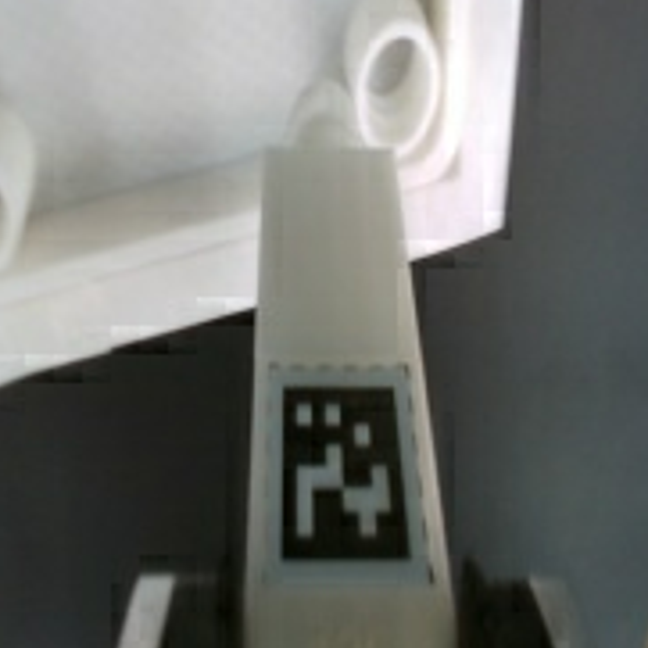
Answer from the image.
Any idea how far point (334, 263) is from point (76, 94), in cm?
16.7
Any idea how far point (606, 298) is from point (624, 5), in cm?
9.3
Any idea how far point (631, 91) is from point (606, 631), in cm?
25.5
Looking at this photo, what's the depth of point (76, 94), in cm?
22.7
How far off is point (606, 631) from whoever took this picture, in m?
0.421
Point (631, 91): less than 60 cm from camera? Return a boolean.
True
